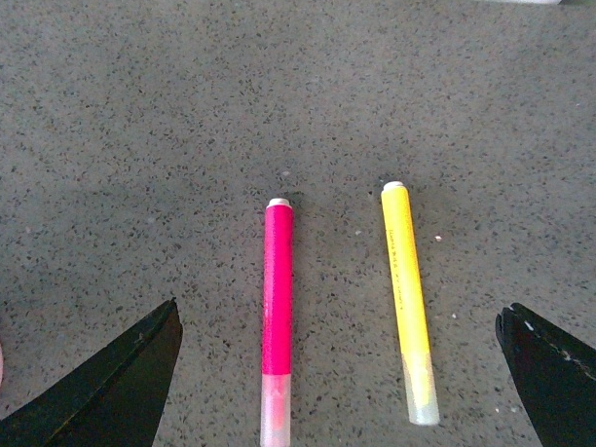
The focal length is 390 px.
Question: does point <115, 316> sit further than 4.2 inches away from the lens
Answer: Yes.

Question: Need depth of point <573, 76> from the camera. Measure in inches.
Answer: About 10.0 inches from the camera.

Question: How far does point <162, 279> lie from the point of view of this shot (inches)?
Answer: Its depth is about 8.7 inches.

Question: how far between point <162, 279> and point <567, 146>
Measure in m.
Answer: approx 0.260 metres

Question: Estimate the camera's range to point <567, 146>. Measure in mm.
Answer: It's 240 millimetres away.

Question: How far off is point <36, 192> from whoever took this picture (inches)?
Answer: Somewhere near 9.4 inches.

